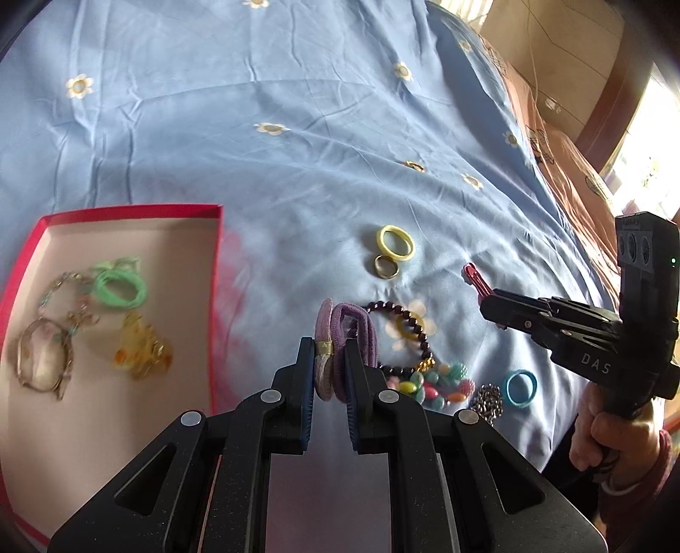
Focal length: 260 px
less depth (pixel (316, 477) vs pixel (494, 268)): Pixel (316, 477)
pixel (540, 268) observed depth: 0.287 m
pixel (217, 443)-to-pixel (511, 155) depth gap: 0.405 m
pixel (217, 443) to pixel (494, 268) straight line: 0.306 m
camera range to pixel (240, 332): 0.169 m
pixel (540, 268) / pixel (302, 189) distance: 0.343 m
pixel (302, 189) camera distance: 0.249 m
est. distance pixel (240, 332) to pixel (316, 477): 0.106 m
